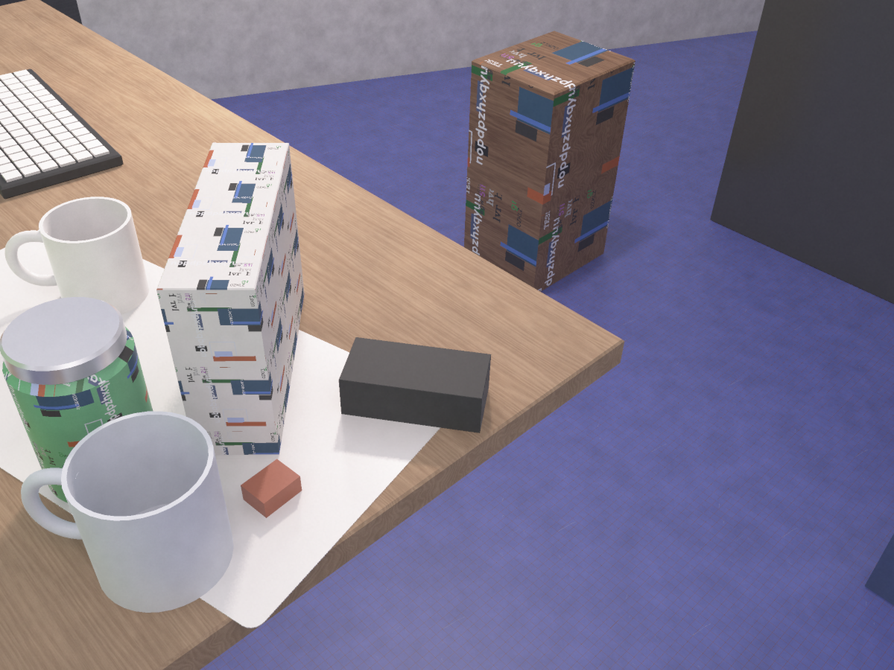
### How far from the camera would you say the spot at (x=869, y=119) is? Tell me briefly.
Roughly 214.3 centimetres.

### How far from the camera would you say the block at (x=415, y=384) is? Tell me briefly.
Roughly 64.7 centimetres.

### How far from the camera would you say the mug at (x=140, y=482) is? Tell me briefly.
Roughly 57.5 centimetres.

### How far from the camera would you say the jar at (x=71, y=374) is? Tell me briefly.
Roughly 52.1 centimetres.

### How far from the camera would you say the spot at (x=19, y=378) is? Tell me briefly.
Roughly 52.5 centimetres.

